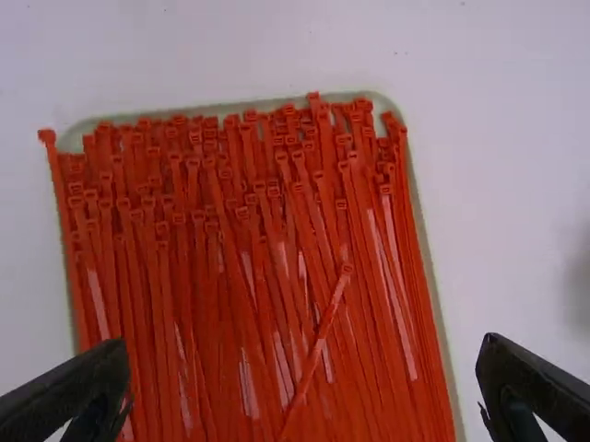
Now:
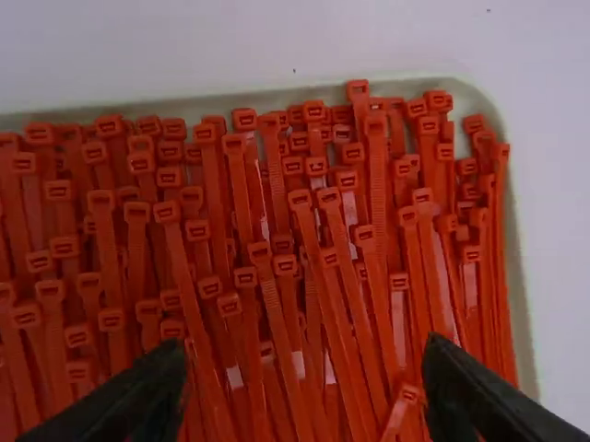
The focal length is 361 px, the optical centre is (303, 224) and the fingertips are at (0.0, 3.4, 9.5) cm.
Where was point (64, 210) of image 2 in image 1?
[155, 162]
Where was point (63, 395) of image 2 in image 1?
[152, 258]
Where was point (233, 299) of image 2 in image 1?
[244, 209]
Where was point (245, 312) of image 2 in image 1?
[251, 217]
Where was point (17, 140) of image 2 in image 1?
[133, 127]
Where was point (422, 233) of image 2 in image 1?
[353, 176]
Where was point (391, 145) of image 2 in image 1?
[336, 129]
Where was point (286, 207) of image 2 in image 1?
[274, 162]
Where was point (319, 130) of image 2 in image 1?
[292, 120]
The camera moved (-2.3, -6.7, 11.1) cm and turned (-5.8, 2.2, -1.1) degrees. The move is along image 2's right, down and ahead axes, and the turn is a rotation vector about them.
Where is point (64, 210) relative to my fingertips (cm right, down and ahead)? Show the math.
Same point in image 1: (155, 162)
Lens distortion: small
Corrected for the turn = (155, 162) rotated by (5.8, -2.2, 1.1) degrees = (136, 119)
Disparity in y = 119 - 210 = -91 px
Pixels from centre = 119 - 224 = -105 px
Depth = (focal length * move down - pixels from centre * move ahead) / disparity = (361 * (-6.7) - (-105) * 11.1) / (-91) = (-2418.7 - (-1165.5)) / (-91) = -1253.2 / (-91) = 13.8 cm
Right of the camera = (x - centre x) * depth / focal length = (64 - 303) * 13.8 / 361 = -9.1 cm
Down from the camera = (y - centre y) * depth / focal length = (210 - 224) * 13.8 / 361 = -0.5 cm
Offset = (right, down, depth) - fingertips = (-9.1, -0.5, 13.8) - (0.0, 3.4, 9.5) = (-9.1, -3.9, 4.3) cm
If I closed now, would that point be between the fingertips? no
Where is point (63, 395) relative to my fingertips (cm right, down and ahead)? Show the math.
Same point in image 1: (152, 258)
Lens distortion: small
Corrected for the turn = (152, 258) rotated by (5.8, -2.2, 1.1) degrees = (136, 219)
Disparity in y = 219 - 395 = -176 px
Pixels from centre = 219 - 224 = -5 px
Depth = (focal length * move down - pixels from centre * move ahead) / disparity = (361 * (-6.7) - (-5) * 11.1) / (-176) = (-2418.7 - (-55.5)) / (-176) = -2363.2 / (-176) = 13.4 cm
Right of the camera = (x - centre x) * depth / focal length = (63 - 303) * 13.4 / 361 = -8.9 cm
Down from the camera = (y - centre y) * depth / focal length = (395 - 224) * 13.4 / 361 = 6.3 cm
Offset = (right, down, depth) - fingertips = (-8.9, 6.3, 13.4) - (0.0, 3.4, 9.5) = (-8.9, 2.9, 3.9) cm
If I closed now, would that point be between the fingertips? no
